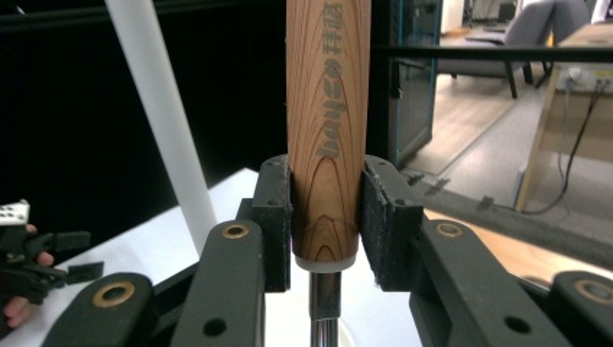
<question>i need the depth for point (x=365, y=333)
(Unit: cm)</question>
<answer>34.3 cm.</answer>
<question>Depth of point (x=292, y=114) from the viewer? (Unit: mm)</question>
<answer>91 mm.</answer>
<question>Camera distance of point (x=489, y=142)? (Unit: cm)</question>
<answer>218.1 cm.</answer>
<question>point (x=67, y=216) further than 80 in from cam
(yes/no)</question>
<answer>No.</answer>
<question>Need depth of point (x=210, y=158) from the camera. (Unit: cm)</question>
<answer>134.0 cm.</answer>
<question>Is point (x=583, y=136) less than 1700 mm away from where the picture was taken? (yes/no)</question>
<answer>Yes.</answer>
